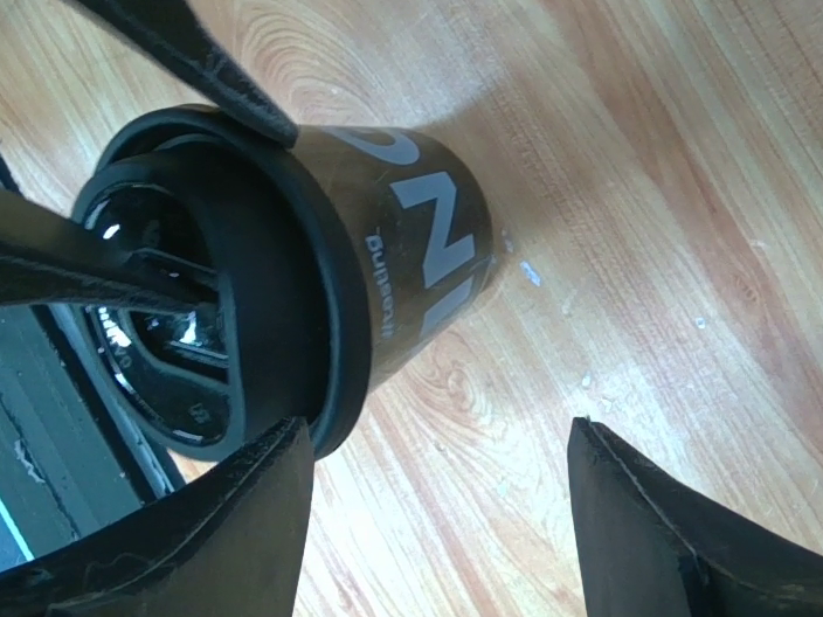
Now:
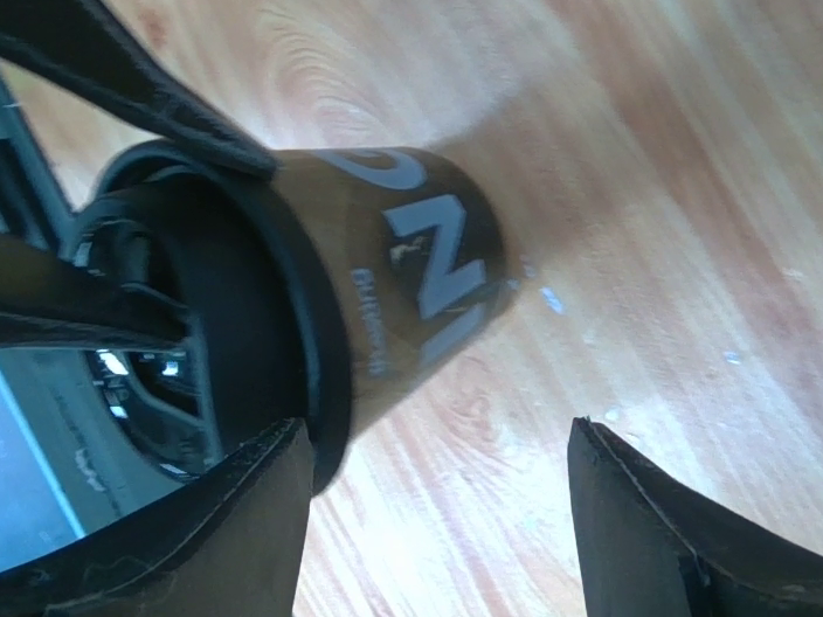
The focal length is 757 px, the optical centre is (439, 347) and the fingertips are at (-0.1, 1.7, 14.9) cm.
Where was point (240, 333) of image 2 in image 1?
[266, 295]
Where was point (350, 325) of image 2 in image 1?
[369, 289]
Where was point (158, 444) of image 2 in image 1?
[165, 414]
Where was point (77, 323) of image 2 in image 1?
[111, 281]
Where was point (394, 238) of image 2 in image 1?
[400, 210]
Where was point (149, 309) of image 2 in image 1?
[165, 272]
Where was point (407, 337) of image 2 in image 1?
[412, 303]
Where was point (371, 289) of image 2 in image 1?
[381, 255]
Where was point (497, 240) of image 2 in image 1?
[484, 215]
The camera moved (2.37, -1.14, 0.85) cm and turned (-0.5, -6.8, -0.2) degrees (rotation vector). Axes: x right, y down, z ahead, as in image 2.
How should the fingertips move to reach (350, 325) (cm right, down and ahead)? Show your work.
Same point in image 1: (369, 289)
Lens distortion: small
With the camera's turn undone = (369, 289) rotated by (0.5, 6.8, 0.2) degrees = (459, 282)
Shift in x = 459 - 350 = 109 px
Pixels from centre = 459 - 439 = 20 px
Depth = (focal length · move right - pixels from centre · move ahead) / shift = (757 · 2.37 - 20 · 0.85) / 109 = (1794.09 - 17) / 109 = 1777.09 / 109 = 16.3 cm
Right of the camera = (x - centre x) · depth / focal length = (350 - 439) · 16.3 / 757 = -1.9 cm
Down from the camera = (y - centre y) · depth / focal length = (325 - 347) · 16.3 / 757 = -0.5 cm
From the fingertips = (right, down, depth) - fingertips = (-1.9, -0.5, 16.3) - (-0.1, 1.7, 14.9) = (-1.8, -2.2, 1.4) cm
Would the fingertips close on that exact spot? no
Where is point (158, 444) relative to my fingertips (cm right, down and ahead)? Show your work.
Same point in image 1: (165, 414)
Lens distortion: small
With the camera's turn undone = (165, 414) rotated by (0.5, 6.8, 0.2) degrees = (263, 404)
Shift in x = 263 - 158 = 105 px
Pixels from centre = 263 - 439 = -176 px
Depth = (focal length · move right - pixels from centre · move ahead) / shift = (757 · 2.37 - (-176) · 0.85) / 105 = (1794.09 - (-149.6)) / 105 = 1943.69 / 105 = 18.5 cm
Right of the camera = (x - centre x) · depth / focal length = (158 - 439) · 18.5 / 757 = -6.9 cm
Down from the camera = (y - centre y) · depth / focal length = (444 - 347) · 18.5 / 757 = 2.4 cm
From the fingertips = (right, down, depth) - fingertips = (-6.9, 2.4, 18.5) - (-0.1, 1.7, 14.9) = (-6.8, 0.7, 3.6) cm
Would the fingertips close on that exact spot? no
